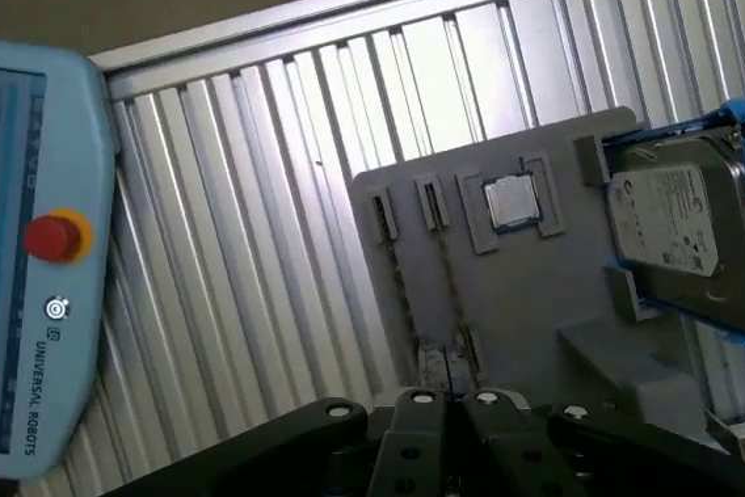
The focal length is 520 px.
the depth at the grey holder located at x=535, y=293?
About 371mm from the camera.
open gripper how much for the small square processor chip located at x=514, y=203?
Close to 34mm.
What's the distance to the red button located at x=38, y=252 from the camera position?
It's about 324mm away.
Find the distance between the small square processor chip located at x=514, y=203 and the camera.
Looks like 357mm.
